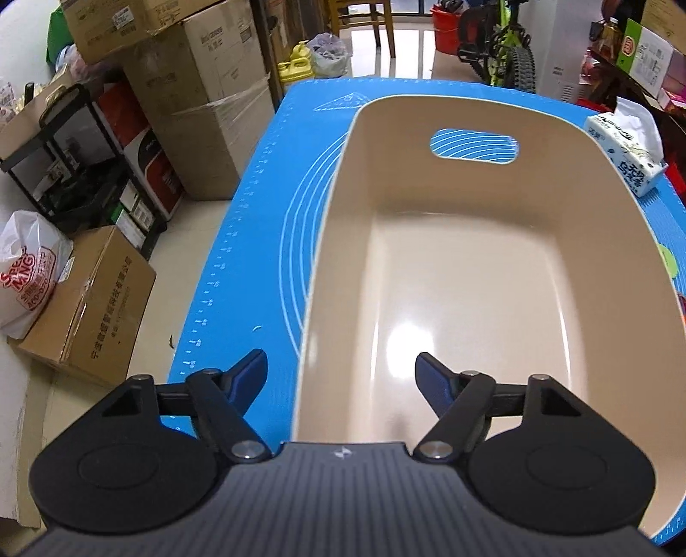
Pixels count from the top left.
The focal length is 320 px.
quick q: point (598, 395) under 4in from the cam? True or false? False
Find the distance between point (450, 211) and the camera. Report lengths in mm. 290mm from the camera.
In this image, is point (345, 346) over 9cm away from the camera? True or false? True
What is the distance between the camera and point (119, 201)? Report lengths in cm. Its depth is about 74.8cm.
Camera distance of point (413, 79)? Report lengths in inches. The depth is 18.2in.
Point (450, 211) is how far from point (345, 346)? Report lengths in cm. 17.4cm or so.
